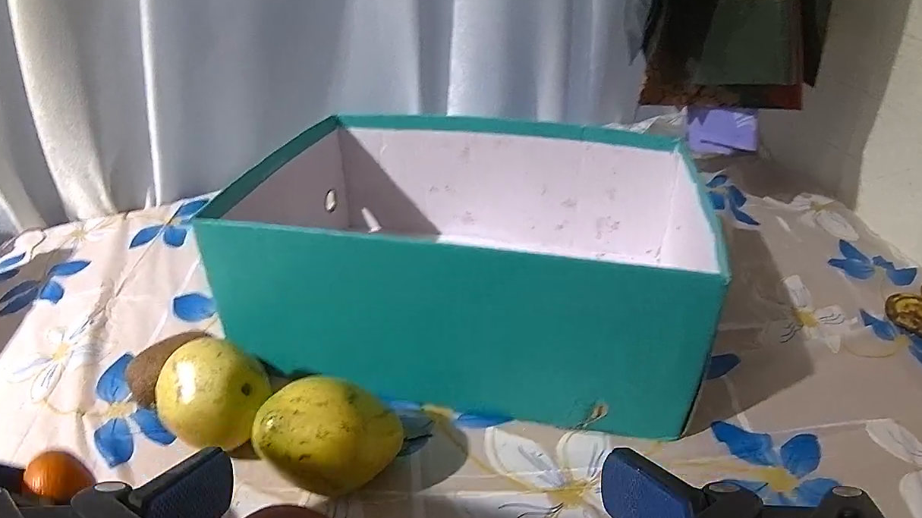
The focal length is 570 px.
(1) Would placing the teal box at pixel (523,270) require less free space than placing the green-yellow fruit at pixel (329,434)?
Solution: No
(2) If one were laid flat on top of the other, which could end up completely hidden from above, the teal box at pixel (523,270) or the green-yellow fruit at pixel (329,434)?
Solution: The green-yellow fruit
